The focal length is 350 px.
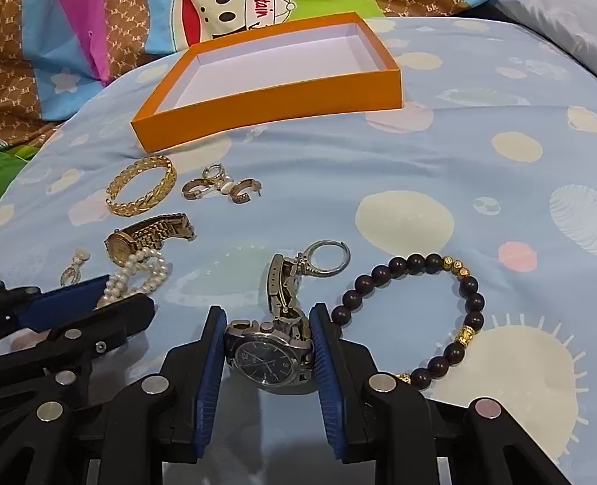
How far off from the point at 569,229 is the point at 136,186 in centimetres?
27.7

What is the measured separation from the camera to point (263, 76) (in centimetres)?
32.5

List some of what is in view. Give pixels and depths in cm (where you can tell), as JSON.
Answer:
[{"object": "silver watch", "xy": [267, 352], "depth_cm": 11.3}, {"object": "dark bead bracelet", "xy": [416, 315]}]

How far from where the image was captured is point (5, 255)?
0.23 metres

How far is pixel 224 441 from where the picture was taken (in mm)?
116

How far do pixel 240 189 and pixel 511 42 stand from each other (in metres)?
0.36

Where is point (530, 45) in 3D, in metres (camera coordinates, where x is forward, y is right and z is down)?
(0.299, 0.276, -0.222)

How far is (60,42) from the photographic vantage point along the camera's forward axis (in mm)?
503

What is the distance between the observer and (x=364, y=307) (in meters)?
0.14

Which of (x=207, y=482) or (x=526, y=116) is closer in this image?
(x=207, y=482)

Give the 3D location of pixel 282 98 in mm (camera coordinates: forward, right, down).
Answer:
(235, -10, -101)

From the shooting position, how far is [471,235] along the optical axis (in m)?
0.15

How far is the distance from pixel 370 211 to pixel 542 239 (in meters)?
0.09

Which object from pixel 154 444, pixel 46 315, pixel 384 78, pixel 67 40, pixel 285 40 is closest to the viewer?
pixel 154 444

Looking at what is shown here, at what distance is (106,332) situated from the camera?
123mm

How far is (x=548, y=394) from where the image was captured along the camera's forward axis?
0.10 metres

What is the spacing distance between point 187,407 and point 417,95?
259 millimetres

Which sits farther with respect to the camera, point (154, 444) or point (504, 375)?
point (504, 375)
